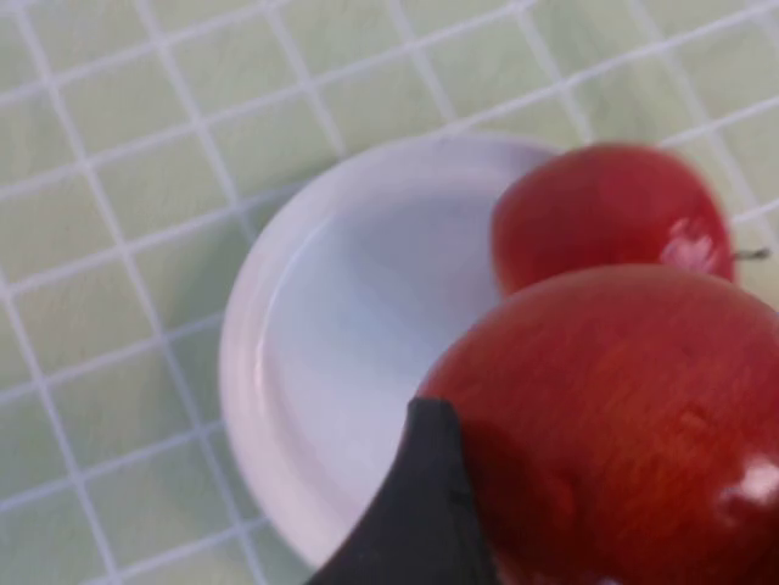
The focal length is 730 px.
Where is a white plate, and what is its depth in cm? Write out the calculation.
Location: (369, 273)
Endpoints: (245, 478), (463, 136)
Size in pixels = √((463 − 245)² + (478 − 136)²) = 406 px
Physical size ≈ 15.2 cm
Depth = focal length × physical size ÷ size in pixels = 730 × 15.2 ÷ 406 = 27.3 cm
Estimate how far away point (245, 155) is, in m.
0.305
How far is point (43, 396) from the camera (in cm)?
28.6
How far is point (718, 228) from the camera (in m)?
0.220
